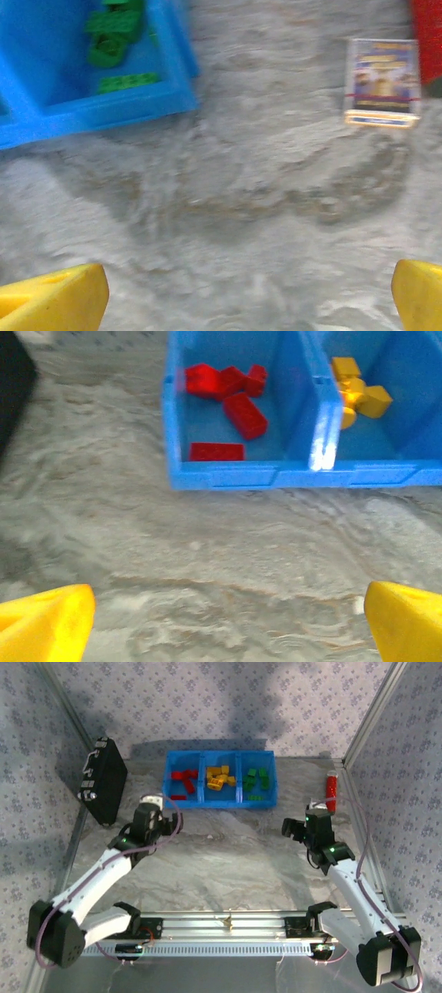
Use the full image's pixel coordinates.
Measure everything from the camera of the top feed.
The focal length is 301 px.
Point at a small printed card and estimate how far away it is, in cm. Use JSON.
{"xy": [382, 81], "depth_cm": 27.4}
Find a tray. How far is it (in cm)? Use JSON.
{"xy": [93, 109], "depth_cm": 27.5}
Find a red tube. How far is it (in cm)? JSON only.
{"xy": [438, 29], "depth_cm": 26.7}
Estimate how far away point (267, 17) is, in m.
0.35
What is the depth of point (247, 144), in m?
0.29
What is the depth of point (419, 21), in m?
0.28
